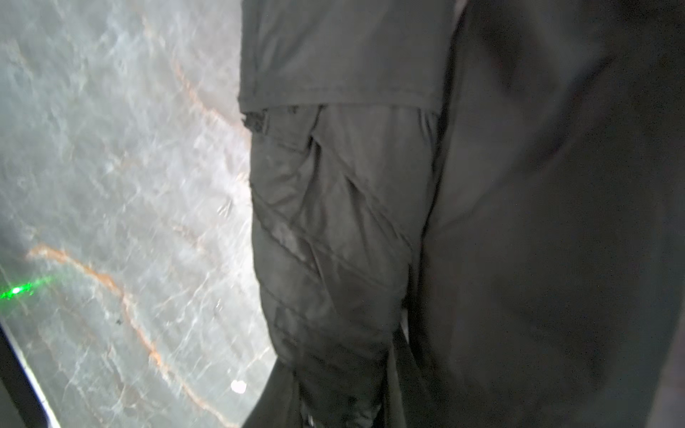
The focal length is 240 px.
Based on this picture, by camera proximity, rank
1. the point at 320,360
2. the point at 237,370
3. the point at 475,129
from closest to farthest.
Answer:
the point at 320,360 → the point at 475,129 → the point at 237,370

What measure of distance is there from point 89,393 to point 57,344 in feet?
0.116

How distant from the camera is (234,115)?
0.108 meters

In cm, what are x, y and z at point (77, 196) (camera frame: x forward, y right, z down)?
(13.2, -14.4, -0.6)

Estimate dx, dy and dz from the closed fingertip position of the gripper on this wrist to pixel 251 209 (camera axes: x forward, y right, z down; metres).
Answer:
(0.017, -0.041, -0.050)

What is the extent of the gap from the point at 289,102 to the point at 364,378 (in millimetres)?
80

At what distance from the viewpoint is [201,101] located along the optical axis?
111 mm

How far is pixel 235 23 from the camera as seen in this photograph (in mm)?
103

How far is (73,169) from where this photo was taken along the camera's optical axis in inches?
5.14

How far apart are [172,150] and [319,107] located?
0.088m

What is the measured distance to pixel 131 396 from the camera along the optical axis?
5.60 inches

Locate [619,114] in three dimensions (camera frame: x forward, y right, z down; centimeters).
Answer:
(8.7, 10.3, -3.1)

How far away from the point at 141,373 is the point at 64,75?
6.17 inches

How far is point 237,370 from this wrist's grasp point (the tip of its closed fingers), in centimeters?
6.7

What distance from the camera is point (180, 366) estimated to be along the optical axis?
13.2 cm

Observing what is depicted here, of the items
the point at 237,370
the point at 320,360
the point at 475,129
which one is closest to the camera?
the point at 320,360

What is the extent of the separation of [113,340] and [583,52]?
258 millimetres

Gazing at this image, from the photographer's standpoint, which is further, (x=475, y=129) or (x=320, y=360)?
(x=475, y=129)

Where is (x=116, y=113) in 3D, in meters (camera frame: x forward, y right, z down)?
(0.121, -0.111, -0.045)

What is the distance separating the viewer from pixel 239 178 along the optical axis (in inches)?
4.39

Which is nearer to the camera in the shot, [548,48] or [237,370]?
[548,48]

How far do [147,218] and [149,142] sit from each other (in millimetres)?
36

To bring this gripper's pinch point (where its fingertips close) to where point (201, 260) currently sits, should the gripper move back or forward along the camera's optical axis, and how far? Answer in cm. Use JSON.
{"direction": "forward", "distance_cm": 2.6}

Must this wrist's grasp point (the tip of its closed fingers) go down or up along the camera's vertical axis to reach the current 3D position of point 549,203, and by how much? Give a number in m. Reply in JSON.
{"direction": "up", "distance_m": 0.052}

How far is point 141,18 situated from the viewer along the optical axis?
112mm

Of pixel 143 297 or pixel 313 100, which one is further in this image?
pixel 143 297

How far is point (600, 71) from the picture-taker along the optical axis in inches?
3.41
